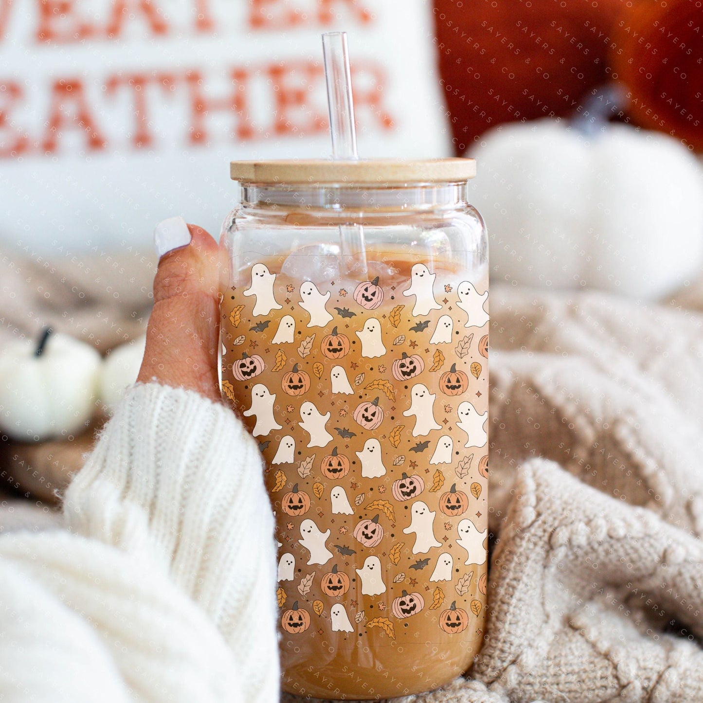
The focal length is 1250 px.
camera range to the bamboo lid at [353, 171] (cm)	34.3
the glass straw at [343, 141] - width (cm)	0.7
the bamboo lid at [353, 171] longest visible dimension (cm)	6.8
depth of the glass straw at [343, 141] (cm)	38.5
